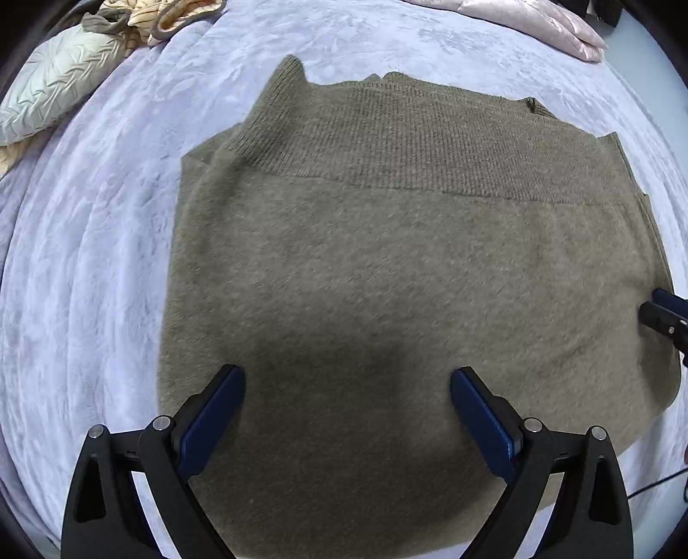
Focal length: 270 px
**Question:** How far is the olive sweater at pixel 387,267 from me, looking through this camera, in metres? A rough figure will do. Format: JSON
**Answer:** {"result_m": 0.12}

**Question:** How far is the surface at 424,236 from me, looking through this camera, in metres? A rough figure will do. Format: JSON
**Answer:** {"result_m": 0.12}

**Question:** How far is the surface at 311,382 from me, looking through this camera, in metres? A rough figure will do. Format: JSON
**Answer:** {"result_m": 0.11}

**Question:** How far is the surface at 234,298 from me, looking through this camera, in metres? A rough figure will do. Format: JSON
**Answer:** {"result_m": 0.12}

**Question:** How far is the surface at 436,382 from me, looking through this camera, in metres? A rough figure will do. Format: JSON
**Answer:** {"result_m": 0.11}

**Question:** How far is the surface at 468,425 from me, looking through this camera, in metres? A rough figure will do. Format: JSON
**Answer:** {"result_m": 0.09}

